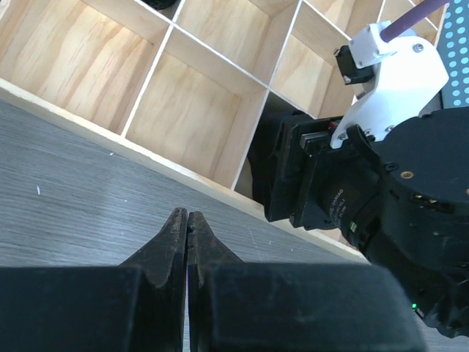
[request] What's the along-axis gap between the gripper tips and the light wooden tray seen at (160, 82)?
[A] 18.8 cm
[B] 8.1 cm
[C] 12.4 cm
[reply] A
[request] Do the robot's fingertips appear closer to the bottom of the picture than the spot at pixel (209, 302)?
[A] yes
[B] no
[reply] B
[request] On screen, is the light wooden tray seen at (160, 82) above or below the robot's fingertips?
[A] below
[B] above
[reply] B
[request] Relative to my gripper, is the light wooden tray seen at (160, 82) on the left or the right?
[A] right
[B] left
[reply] B
